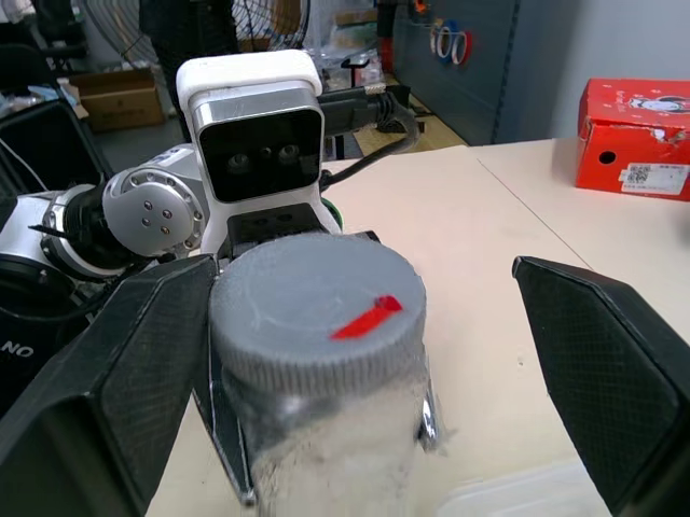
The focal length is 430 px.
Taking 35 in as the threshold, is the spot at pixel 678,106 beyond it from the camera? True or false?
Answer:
false
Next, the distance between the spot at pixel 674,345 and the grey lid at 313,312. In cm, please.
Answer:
5.8 cm
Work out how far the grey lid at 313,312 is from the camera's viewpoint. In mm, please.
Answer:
84 mm
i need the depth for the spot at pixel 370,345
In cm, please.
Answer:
7.5 cm
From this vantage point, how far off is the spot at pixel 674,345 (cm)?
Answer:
6.1 cm
